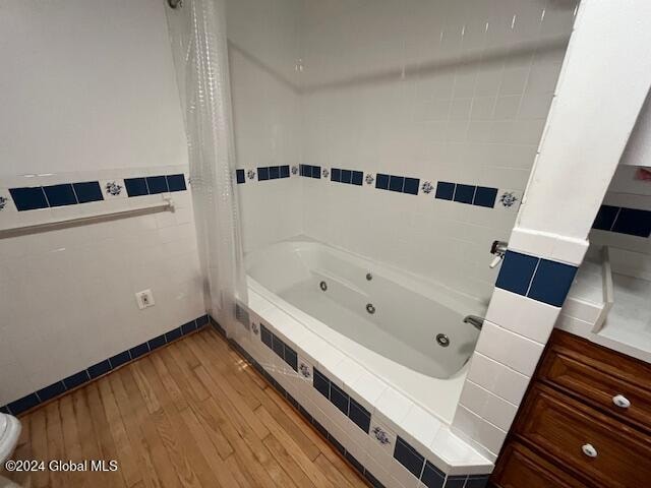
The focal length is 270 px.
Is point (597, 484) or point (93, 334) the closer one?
point (597, 484)

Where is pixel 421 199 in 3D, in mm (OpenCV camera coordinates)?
(519, -239, 1436)

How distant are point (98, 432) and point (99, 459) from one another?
0.42 feet

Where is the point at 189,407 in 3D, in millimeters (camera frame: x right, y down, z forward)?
(-647, 778, 1266)

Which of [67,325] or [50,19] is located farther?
[67,325]

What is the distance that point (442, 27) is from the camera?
119cm

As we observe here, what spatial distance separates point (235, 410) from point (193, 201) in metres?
1.08

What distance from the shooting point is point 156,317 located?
1525mm

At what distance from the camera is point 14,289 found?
3.53 ft

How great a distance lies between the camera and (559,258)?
55cm

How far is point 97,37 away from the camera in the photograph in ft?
3.45

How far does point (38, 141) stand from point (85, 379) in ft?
3.75

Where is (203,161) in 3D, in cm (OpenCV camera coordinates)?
(-59, -41, 130)

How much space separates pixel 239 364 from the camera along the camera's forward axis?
1.50 m

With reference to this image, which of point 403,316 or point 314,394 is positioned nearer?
point 314,394

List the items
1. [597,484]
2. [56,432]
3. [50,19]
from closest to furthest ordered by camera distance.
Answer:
1. [597,484]
2. [50,19]
3. [56,432]

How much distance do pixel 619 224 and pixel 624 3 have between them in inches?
31.3

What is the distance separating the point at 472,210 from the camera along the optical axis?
4.20 ft

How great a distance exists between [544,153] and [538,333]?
1.31 ft

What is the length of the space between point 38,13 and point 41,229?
0.78 meters

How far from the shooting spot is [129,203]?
127 cm

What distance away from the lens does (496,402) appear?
0.71 metres

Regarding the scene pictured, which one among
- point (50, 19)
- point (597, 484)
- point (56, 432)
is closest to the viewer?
point (597, 484)
